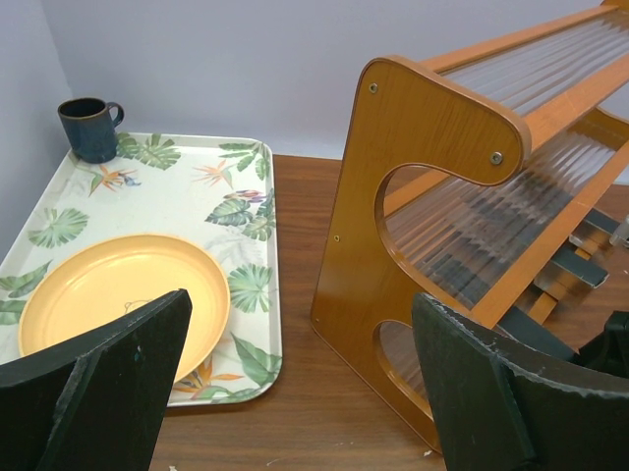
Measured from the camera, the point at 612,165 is 0.48 metres away.
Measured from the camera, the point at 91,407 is 0.08 metres away.
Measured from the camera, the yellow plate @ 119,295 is 0.42 metres away.
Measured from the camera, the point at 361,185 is 0.28 metres away.
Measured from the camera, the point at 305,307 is 0.46 metres away.
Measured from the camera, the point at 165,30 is 0.55 metres away.
